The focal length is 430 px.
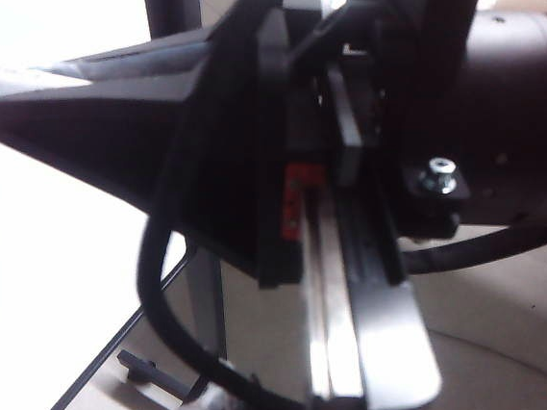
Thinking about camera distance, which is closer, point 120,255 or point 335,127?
point 335,127

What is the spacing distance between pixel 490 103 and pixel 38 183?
0.777 feet

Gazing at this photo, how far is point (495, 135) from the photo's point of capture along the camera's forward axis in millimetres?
93

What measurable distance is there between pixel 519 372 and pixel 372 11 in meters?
1.113

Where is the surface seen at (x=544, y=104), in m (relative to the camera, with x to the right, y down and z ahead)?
(0.058, -0.021, 0.092)

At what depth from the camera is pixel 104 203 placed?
0.304 meters

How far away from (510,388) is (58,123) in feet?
3.671

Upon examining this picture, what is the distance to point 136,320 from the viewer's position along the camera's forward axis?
1.281ft

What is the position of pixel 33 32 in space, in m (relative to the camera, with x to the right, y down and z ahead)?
(-0.115, -0.083, 0.214)

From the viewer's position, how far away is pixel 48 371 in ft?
1.024

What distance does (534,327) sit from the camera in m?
1.027

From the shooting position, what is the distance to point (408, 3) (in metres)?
0.087

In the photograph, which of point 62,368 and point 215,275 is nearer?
point 62,368

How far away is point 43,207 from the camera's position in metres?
0.258

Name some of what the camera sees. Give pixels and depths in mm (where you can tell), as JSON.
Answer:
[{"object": "black motor housing", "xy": [515, 118], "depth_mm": 93}, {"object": "metal stand", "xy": [371, 331], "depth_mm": 60}, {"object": "black cable", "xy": [161, 302]}]

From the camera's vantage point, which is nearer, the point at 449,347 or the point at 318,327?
the point at 318,327

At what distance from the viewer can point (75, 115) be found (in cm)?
10.1

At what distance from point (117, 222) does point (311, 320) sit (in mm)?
289
